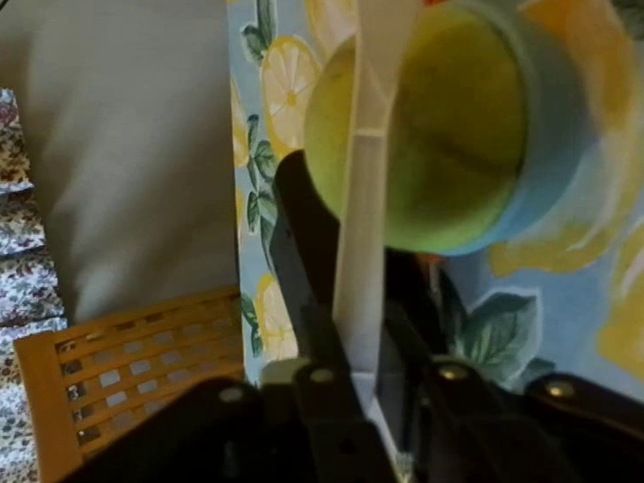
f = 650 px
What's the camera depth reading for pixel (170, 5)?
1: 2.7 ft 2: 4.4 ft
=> 2: 4.4 ft
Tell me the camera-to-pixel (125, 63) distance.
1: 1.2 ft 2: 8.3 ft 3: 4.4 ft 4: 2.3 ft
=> 3: 4.4 ft
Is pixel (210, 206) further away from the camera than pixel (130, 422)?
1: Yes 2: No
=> 1: Yes
